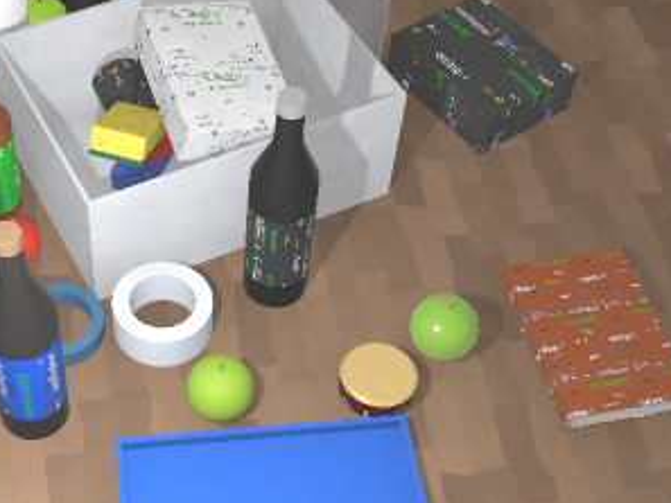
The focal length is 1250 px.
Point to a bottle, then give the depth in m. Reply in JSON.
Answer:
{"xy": [281, 208], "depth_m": 1.326}

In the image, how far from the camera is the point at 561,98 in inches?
66.49

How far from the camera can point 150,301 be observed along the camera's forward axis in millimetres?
1446

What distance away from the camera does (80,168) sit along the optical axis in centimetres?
156.8

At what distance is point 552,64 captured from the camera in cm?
167.6

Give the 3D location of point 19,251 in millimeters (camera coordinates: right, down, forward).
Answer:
(-288, 0, 1115)

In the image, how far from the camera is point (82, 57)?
1.559 meters

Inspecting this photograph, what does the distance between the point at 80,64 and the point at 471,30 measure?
526 millimetres

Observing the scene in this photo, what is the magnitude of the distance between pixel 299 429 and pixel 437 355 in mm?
180

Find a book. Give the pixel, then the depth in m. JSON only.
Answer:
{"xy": [595, 339], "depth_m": 1.443}

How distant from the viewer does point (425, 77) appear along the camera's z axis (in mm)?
1672

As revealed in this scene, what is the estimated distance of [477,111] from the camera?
63.55 inches

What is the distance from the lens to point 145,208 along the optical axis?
1364 mm

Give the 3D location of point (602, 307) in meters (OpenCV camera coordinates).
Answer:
(0.304, 0.065, 1.473)
